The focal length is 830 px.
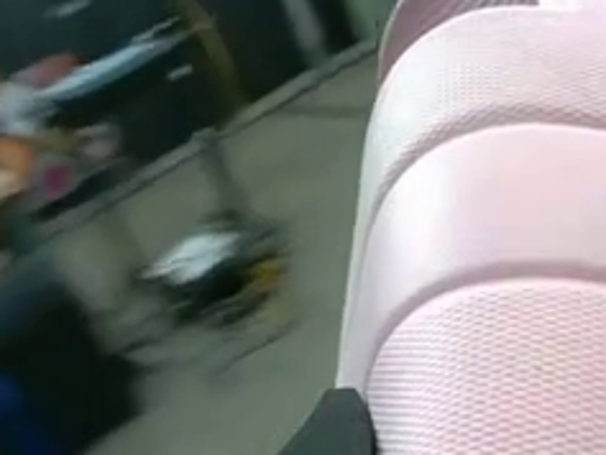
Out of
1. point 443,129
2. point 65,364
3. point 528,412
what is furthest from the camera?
point 65,364

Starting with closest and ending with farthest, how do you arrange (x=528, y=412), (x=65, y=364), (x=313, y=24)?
1. (x=528, y=412)
2. (x=65, y=364)
3. (x=313, y=24)

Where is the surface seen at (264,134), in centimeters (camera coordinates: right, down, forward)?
(-22.8, -54.6, 497.4)

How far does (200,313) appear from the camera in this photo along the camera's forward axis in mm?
3157

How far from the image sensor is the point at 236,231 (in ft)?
11.024

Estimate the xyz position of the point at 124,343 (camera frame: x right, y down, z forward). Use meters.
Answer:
(-0.633, 0.414, 2.911)

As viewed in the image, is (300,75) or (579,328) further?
(300,75)

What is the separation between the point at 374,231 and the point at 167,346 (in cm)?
299.2

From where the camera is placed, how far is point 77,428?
2570 millimetres

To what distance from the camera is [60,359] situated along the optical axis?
250.8 cm

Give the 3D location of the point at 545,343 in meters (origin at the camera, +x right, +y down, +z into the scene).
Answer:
(0.025, 0.012, 0.086)

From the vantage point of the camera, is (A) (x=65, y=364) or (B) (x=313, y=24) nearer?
(A) (x=65, y=364)

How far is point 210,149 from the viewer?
327.7cm

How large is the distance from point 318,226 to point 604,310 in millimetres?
3396

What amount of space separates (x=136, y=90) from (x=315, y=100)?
7.505 feet

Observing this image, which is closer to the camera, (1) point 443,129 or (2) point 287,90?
(1) point 443,129

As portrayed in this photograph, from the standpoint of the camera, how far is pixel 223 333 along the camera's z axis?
116.96 inches

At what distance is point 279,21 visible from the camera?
532.1 cm

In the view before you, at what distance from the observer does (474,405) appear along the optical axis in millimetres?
83

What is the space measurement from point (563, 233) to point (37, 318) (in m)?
2.515

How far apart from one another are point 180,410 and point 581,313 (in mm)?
2626

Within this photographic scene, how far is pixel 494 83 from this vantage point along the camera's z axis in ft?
0.385
